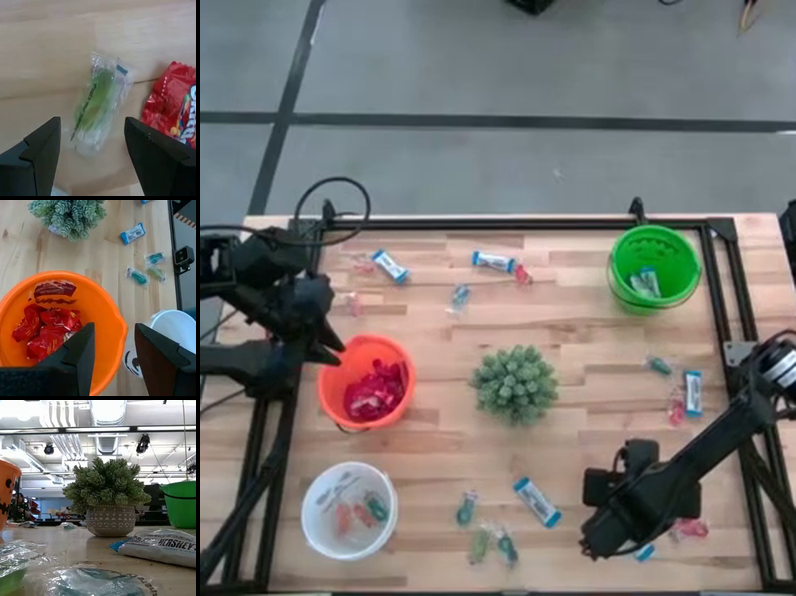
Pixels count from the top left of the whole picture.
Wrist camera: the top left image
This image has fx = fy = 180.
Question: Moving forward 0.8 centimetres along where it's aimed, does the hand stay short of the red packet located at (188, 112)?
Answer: Yes.

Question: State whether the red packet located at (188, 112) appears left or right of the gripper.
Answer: right

